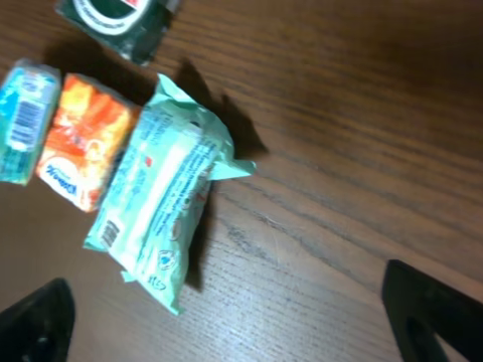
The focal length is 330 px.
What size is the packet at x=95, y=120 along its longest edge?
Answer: About 7.4cm
